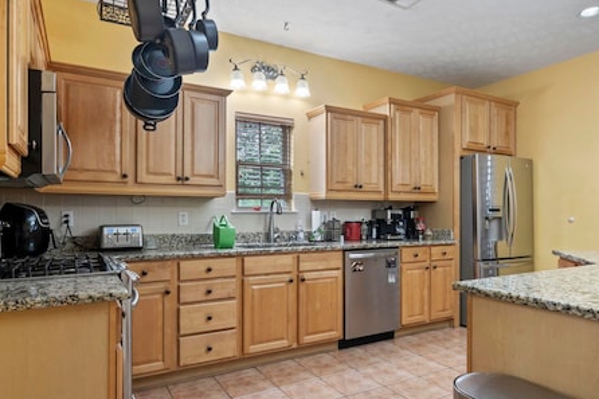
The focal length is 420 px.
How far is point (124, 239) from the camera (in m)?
2.977
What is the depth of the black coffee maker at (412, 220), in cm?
452.0
